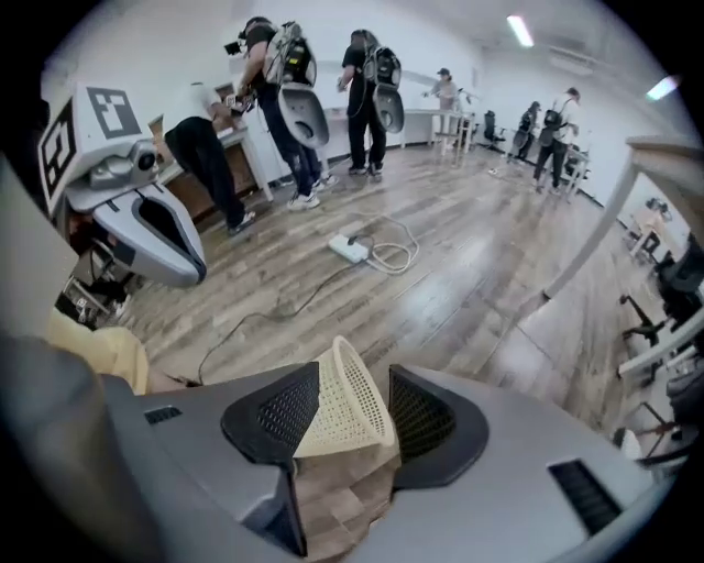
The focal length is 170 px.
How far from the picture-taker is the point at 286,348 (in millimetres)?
581

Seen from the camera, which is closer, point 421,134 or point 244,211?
point 244,211

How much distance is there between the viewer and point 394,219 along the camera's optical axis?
1.011m

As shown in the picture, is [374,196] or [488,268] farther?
[374,196]

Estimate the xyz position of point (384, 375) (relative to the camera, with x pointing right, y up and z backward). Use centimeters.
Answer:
(9.9, -29.3, -48.3)

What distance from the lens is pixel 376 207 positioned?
1.138m

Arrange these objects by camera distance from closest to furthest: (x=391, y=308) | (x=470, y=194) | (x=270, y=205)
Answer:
(x=391, y=308) < (x=470, y=194) < (x=270, y=205)

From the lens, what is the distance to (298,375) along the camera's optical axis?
0.282 ft

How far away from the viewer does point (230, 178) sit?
0.993 metres

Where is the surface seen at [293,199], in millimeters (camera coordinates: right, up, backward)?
(-510, 714, -1273)

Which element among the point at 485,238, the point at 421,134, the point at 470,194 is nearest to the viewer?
the point at 485,238

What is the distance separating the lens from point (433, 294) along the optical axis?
25.14 inches

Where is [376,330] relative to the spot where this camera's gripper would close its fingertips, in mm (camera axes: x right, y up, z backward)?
(92, -117, -475)

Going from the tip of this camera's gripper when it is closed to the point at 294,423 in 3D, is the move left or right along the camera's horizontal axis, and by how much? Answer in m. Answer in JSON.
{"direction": "left", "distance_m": 0.026}

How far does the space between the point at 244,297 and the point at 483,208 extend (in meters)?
1.723

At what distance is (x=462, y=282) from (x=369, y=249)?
0.480 meters

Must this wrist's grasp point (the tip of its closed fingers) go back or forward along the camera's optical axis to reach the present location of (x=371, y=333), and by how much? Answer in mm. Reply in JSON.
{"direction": "forward", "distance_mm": 471}

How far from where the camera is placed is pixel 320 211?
1.197 m

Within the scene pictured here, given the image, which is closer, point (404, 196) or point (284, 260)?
point (284, 260)

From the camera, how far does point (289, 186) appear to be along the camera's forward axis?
1.705m

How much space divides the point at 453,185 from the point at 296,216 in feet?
4.886

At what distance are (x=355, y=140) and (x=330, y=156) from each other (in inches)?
35.87

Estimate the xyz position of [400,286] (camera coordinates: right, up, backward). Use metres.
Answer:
(0.202, -0.013, -0.685)

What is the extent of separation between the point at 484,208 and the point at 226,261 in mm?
1969

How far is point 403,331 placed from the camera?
56.5 cm

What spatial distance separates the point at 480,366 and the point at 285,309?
78.2 cm

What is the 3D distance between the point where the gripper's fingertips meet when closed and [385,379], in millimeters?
458
